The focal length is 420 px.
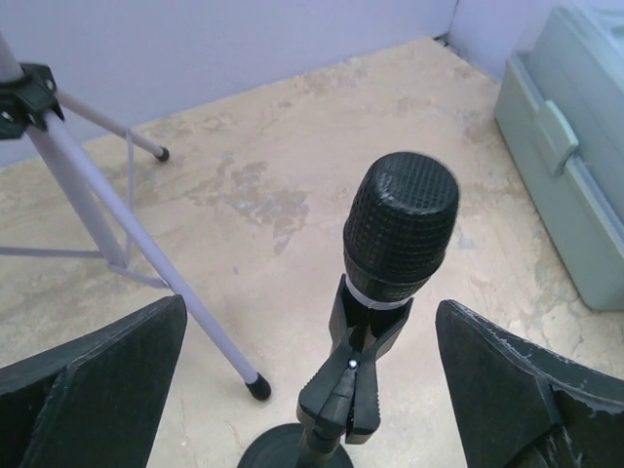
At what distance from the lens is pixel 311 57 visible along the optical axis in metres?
0.786

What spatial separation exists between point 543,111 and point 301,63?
432mm

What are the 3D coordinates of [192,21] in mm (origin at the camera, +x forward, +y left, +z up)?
(624, 175, 312)

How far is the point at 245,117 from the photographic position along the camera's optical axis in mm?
706

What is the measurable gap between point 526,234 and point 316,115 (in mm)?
383

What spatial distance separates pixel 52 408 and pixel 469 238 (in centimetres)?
55.3

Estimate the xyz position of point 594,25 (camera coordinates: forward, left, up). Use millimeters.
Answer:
(503, -351, 259)

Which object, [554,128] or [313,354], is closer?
[313,354]

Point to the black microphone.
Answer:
(399,229)

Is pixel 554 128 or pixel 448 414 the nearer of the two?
pixel 448 414

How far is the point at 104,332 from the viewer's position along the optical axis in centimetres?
10.7

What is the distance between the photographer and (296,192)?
60.5cm

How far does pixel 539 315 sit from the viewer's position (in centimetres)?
49.4

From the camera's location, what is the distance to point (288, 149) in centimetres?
65.9

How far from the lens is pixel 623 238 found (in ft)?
1.396

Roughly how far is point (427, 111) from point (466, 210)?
0.763ft

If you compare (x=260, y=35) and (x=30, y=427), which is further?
(x=260, y=35)

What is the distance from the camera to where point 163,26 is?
0.606m
